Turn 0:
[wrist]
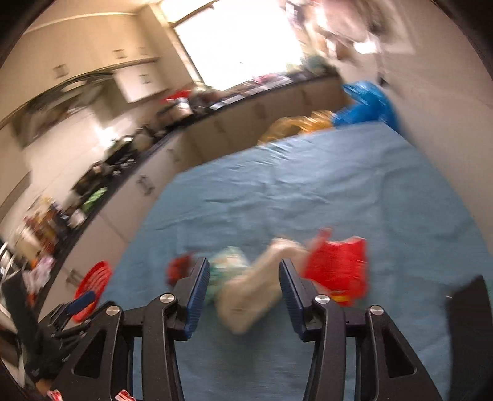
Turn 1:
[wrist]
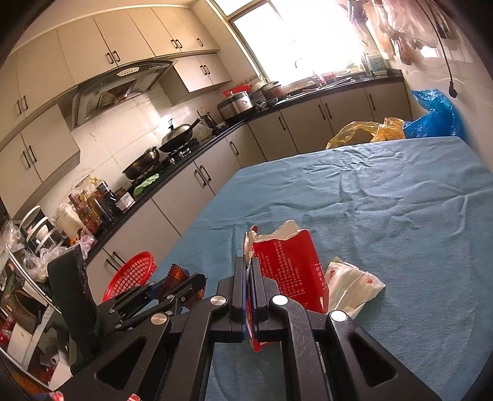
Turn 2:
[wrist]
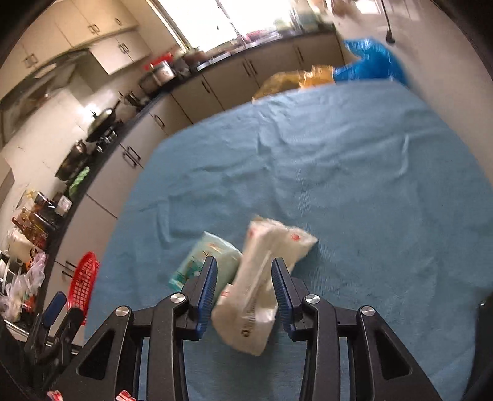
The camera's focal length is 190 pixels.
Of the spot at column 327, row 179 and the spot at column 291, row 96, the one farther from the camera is the spot at column 291, row 96.
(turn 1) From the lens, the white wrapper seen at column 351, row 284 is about 152 millimeters away.
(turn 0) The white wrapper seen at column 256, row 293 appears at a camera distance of 175 millimeters.
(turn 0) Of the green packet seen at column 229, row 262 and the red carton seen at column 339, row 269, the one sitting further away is the green packet.
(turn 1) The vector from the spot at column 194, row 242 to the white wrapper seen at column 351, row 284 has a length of 315 millimeters.
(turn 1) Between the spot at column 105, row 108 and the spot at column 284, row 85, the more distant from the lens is the spot at column 284, row 85.
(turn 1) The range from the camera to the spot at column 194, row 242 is 388 millimeters.
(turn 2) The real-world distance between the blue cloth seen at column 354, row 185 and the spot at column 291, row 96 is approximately 285 millimeters.
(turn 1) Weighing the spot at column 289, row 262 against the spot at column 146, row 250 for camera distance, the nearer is the spot at column 289, row 262.
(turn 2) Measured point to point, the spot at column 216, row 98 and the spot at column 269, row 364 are 1656 millimeters apart.
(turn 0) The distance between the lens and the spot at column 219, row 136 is 1604 millimeters.
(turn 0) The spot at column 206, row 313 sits 210 millimeters from the camera.
